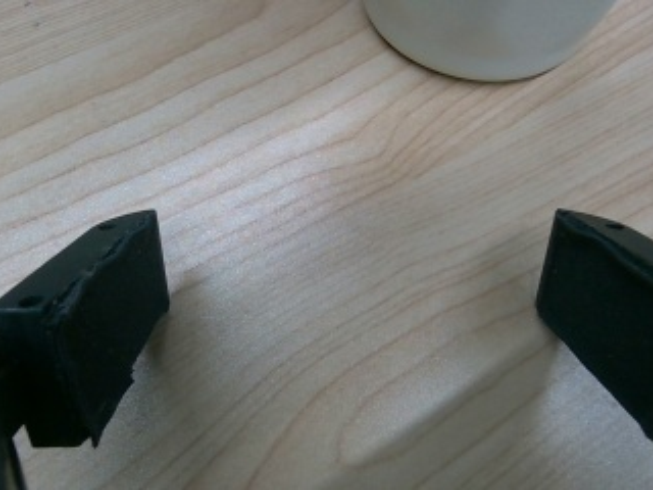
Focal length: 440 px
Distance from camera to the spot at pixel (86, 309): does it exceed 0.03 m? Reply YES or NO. YES
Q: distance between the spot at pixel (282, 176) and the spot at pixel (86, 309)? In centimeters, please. approximately 6.0 cm
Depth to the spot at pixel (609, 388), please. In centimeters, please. approximately 7.4 cm
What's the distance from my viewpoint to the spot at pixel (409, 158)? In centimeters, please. approximately 11.3 cm
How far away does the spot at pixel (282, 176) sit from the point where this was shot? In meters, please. approximately 0.110 m
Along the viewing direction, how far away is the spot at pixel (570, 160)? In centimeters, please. approximately 11.4 cm
